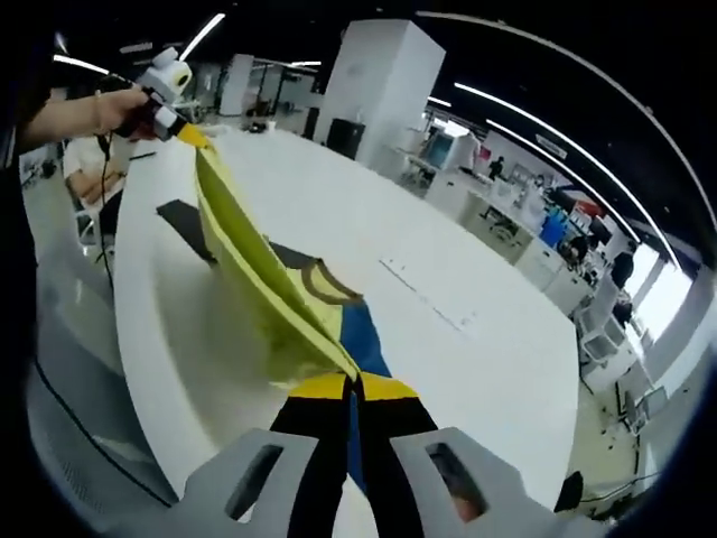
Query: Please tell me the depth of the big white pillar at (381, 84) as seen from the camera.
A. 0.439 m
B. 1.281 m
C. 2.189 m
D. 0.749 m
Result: C. 2.189 m
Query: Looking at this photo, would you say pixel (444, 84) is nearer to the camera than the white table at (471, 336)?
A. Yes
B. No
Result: B. No
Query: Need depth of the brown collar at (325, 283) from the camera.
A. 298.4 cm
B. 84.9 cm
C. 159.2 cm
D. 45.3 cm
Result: D. 45.3 cm
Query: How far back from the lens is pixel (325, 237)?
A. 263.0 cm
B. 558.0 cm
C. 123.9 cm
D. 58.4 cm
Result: D. 58.4 cm
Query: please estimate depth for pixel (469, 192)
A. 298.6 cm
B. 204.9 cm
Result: B. 204.9 cm
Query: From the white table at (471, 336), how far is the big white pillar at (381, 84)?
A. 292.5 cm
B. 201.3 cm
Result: A. 292.5 cm
